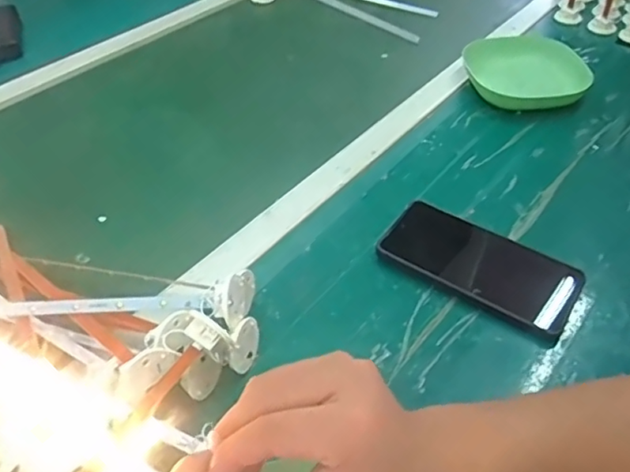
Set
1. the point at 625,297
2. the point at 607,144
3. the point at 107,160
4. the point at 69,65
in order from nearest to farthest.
the point at 625,297
the point at 607,144
the point at 107,160
the point at 69,65

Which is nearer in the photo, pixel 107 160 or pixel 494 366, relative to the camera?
pixel 494 366

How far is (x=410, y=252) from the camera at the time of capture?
0.47 meters

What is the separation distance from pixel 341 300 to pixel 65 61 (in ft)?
1.92

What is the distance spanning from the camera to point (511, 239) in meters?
0.49

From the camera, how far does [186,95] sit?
0.72m

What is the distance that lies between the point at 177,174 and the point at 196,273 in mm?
218

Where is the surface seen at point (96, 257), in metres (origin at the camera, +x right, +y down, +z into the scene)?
(-0.247, 0.024, 0.660)

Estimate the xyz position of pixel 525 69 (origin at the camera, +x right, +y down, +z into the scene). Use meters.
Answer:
(0.271, -0.214, 0.694)

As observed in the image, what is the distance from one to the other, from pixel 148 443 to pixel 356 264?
0.703ft

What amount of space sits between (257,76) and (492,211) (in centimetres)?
38.4

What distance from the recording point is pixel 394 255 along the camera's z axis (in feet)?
1.56

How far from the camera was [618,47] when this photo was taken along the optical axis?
0.75m

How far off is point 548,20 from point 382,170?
1.483 ft

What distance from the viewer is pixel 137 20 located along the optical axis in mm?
935

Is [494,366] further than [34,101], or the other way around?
[34,101]

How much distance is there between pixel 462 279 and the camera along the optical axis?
45.5 cm

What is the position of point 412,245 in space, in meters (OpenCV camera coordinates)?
(0.085, 0.008, 0.482)

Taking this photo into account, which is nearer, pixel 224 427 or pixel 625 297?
pixel 224 427

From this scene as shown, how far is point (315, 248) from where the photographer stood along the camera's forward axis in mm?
502

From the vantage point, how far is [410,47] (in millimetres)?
793

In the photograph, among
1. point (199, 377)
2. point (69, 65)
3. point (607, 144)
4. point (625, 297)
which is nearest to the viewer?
point (199, 377)

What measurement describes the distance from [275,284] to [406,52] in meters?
0.47
